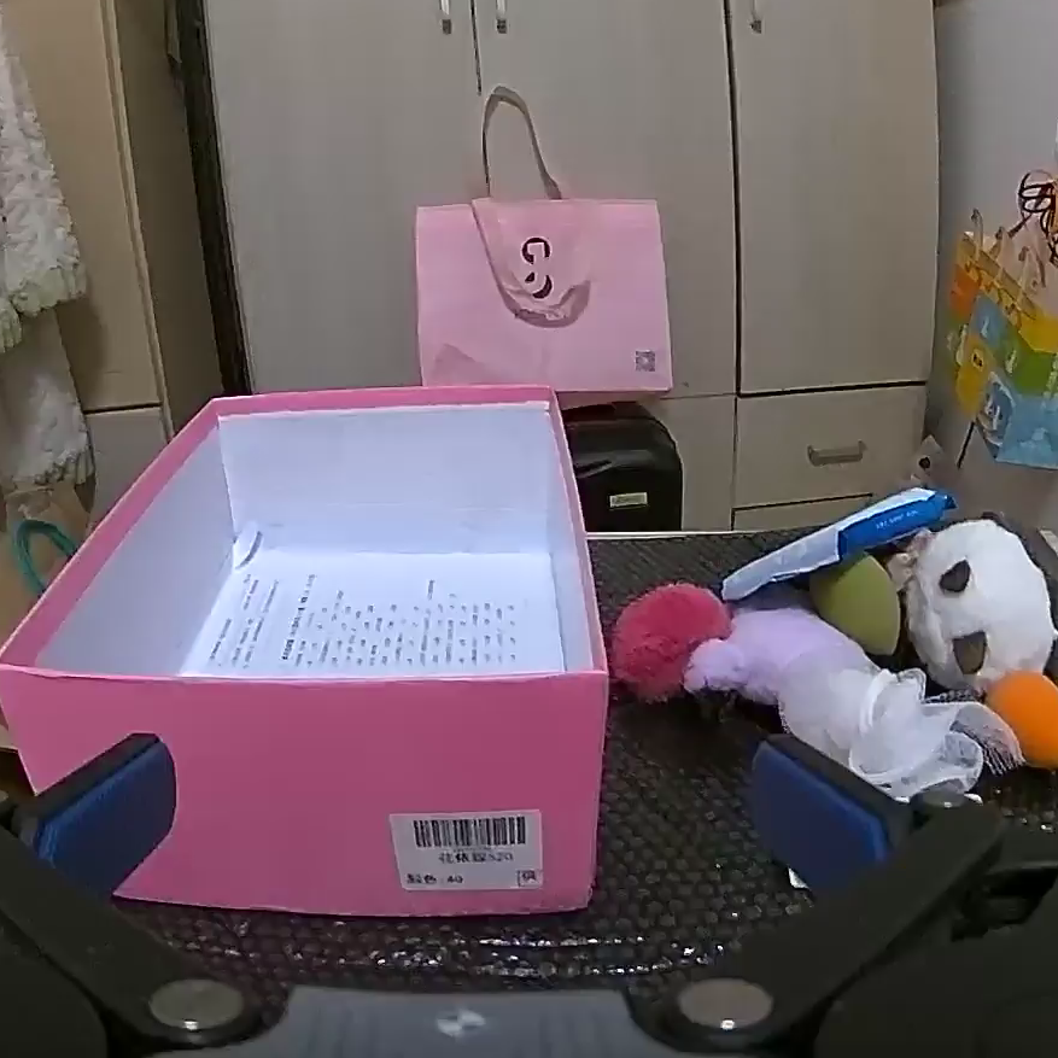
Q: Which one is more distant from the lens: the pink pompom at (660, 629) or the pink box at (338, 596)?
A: The pink box
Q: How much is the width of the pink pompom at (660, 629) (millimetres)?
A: Around 58 millimetres
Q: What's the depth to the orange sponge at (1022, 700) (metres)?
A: Around 0.341 metres
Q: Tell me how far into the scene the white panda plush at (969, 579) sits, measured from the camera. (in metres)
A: Around 0.371 metres
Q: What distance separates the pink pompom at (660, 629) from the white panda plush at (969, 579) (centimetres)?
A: Around 15.1 centimetres
